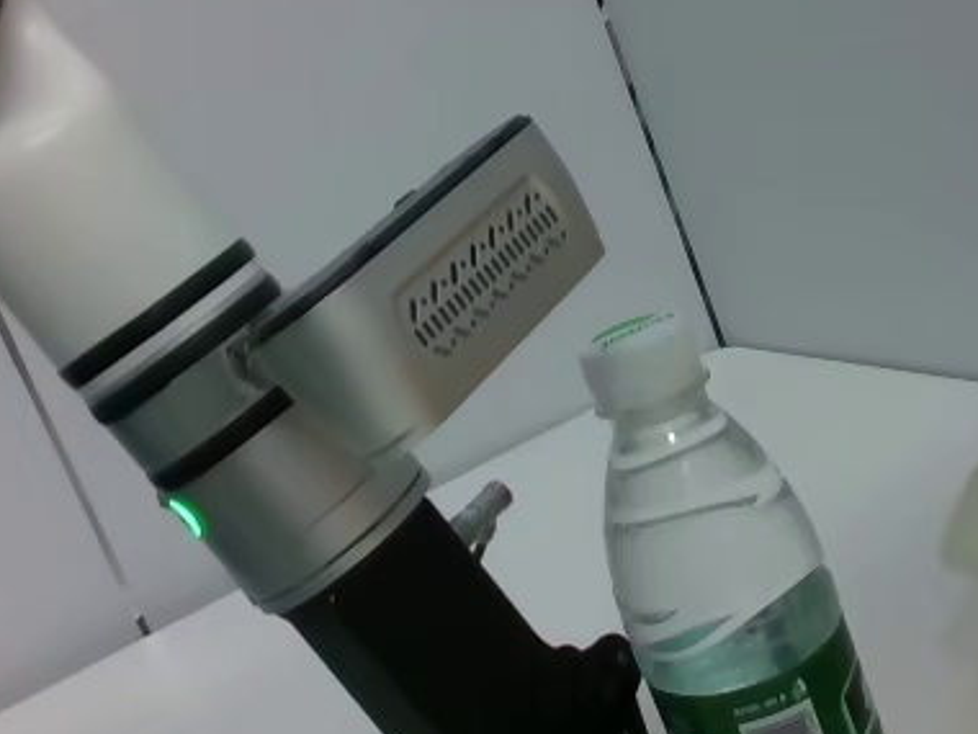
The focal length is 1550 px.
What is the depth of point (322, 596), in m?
0.384
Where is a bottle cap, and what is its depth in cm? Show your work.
Position in the image: (639, 361)
Endpoints: (588, 381), (694, 341)
Size in pixels = √((694 − 588)² + (381 − 341)²) = 113 px
Real size ≈ 3.1 cm
Distance from the camera = focal length × real size / size in pixels = 1550 × 3.1 / 113 = 42.5 cm
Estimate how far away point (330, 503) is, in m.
0.384
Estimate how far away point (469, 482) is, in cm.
95.2
